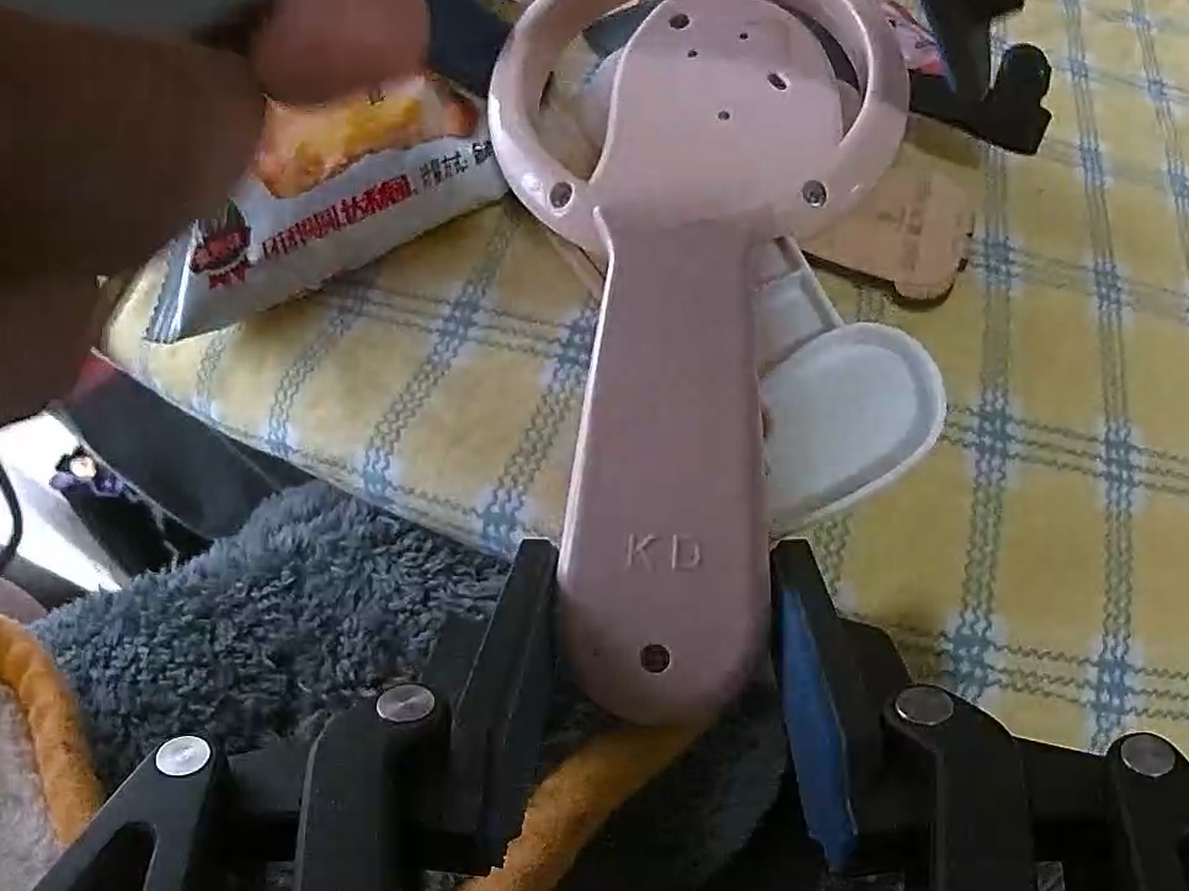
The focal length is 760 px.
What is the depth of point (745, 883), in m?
0.108
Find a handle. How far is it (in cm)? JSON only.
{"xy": [664, 569], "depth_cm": 10.3}
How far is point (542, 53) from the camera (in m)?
0.151
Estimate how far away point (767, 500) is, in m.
0.115
